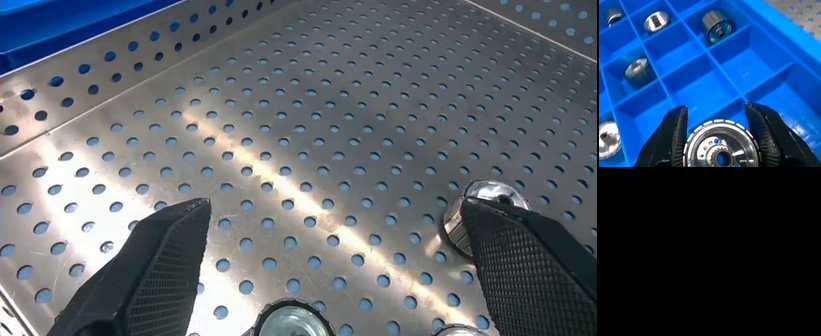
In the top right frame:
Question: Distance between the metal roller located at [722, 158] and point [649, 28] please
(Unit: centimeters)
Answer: That's roughly 19.3 cm.

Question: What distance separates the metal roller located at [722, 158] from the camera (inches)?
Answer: The depth is 3.4 in.

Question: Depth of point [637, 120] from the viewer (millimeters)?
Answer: It's roughly 193 mm from the lens.

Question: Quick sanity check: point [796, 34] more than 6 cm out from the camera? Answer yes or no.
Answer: Yes.

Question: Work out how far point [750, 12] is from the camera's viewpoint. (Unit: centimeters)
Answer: 16.7 cm from the camera.

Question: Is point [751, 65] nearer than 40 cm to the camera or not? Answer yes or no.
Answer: Yes.

